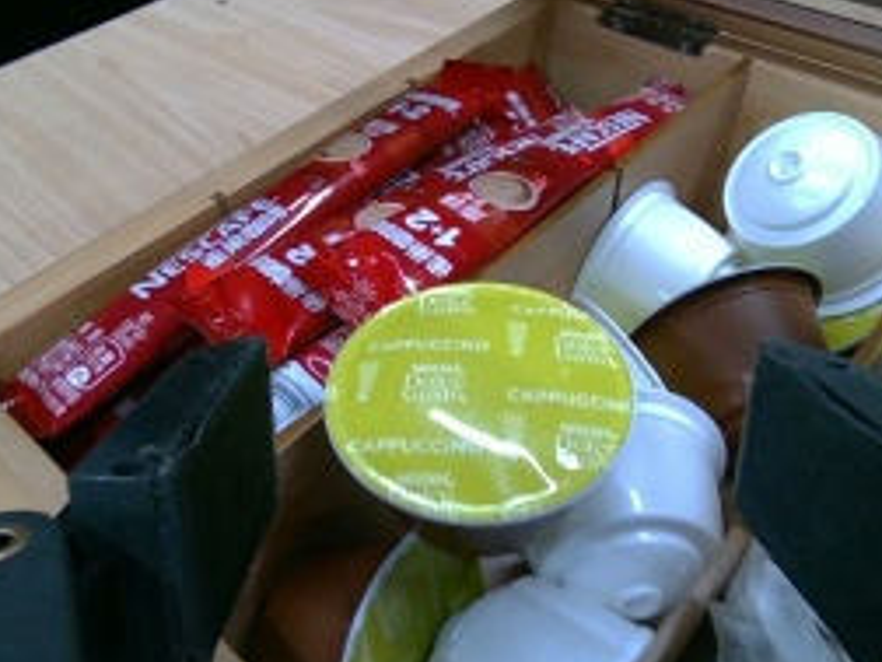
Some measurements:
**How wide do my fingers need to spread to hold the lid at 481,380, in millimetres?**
52

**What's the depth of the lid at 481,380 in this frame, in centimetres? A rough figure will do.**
13

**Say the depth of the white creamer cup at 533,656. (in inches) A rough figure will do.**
5

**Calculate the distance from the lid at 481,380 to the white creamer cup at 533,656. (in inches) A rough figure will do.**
2

